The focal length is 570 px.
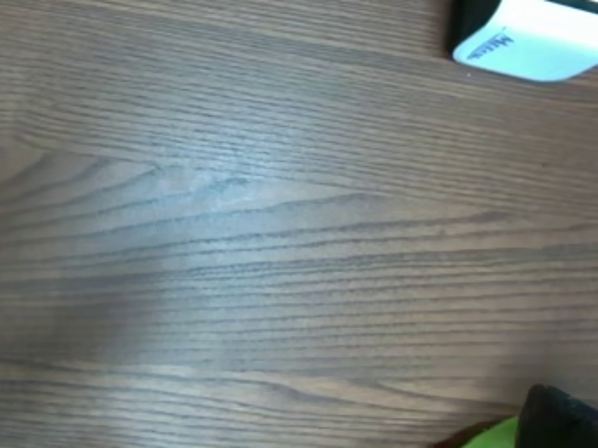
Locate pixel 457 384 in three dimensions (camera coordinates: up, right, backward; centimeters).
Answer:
(-10.8, 10.4, -40.2)

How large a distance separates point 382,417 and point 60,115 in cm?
27.9

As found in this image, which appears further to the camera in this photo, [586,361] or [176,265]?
[586,361]

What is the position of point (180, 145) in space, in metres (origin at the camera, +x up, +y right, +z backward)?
(0.048, -0.073, -0.338)

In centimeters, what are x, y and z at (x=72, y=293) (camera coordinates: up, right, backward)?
(-4.1, -13.3, -31.6)

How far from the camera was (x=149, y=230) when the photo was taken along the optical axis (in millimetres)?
332

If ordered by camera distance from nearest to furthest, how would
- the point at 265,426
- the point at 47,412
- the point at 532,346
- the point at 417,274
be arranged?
the point at 47,412
the point at 265,426
the point at 417,274
the point at 532,346

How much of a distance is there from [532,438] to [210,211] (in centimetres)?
27.3

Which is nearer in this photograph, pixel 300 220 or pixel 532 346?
pixel 300 220

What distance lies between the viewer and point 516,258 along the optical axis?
0.42m

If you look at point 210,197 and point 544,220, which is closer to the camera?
point 210,197

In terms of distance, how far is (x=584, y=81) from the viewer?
0.44m

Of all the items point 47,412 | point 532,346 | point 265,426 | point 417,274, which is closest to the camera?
point 47,412

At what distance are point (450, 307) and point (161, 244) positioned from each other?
199 mm

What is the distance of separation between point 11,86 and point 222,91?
0.410ft

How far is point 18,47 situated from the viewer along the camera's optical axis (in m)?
0.31

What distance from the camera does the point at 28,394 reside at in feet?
1.01

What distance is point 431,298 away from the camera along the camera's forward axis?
39.6cm

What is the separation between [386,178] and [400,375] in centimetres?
13.0

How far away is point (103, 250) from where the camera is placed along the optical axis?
322 millimetres

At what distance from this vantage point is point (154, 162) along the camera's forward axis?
333 millimetres

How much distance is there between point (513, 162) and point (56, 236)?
1.013 ft

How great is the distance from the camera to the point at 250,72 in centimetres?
35.3
